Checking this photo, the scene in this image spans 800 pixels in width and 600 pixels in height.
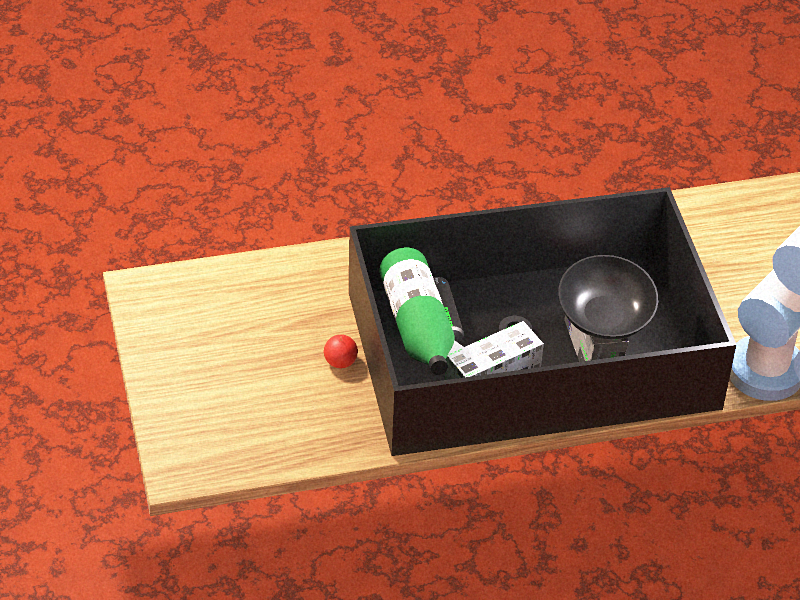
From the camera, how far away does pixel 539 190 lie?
516.2 cm

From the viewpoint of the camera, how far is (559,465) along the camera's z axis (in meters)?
4.579

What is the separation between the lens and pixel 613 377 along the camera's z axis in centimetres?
372.3

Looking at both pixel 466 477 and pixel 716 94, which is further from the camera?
pixel 716 94

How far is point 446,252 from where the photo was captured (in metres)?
3.986

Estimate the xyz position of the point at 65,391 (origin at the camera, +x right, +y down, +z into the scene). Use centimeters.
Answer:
(-72.1, 19.7, 467.9)

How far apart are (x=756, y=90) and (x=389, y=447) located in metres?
2.060

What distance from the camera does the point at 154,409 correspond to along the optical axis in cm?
381.1

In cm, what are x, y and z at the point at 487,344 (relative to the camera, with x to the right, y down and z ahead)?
(15.3, 7.8, 379.0)

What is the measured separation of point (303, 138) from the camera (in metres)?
5.264

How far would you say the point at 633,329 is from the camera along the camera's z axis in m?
3.818

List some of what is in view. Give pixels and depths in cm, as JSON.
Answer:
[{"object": "bottle", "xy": [417, 308], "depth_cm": 376.3}]

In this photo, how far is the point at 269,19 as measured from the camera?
5.574 metres

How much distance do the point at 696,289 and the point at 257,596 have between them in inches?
43.58

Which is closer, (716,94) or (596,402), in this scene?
(596,402)

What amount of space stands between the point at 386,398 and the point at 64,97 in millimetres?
1923

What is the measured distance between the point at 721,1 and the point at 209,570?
223.4cm

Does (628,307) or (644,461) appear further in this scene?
(644,461)
